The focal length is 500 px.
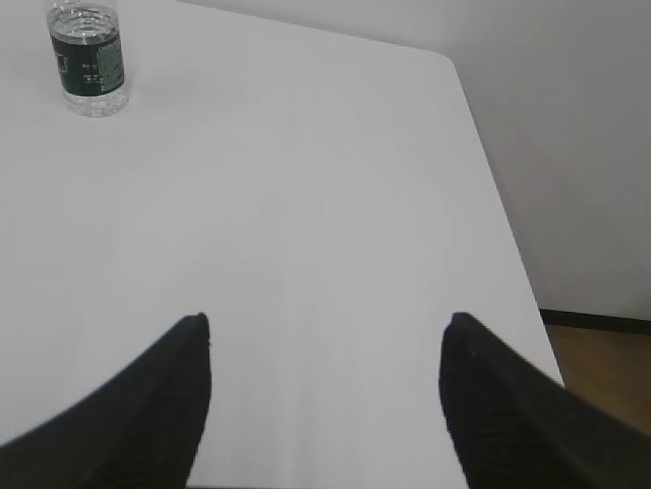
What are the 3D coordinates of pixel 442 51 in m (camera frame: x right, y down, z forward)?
(0.171, -0.258, 0.741)

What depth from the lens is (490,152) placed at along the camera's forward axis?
870 millimetres

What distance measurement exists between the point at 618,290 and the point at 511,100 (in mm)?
631

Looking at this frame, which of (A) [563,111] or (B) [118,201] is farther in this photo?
(A) [563,111]

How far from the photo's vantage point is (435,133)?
0.599 m

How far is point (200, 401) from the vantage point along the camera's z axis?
0.109 metres

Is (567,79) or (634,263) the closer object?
(567,79)

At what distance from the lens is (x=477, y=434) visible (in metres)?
0.099

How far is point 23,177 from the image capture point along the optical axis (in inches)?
16.91

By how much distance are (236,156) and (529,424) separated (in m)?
0.452

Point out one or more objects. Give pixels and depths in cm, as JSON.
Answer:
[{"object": "bottle", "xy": [87, 60], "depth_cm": 45.7}]

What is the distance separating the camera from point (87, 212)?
1.368 feet

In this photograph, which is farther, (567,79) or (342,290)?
(567,79)

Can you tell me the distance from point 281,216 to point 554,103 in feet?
1.793

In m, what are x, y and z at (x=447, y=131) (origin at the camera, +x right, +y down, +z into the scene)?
(0.145, -0.114, 0.607)

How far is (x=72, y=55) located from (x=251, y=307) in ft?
0.924

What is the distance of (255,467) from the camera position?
1.026 ft

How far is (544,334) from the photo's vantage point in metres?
0.434
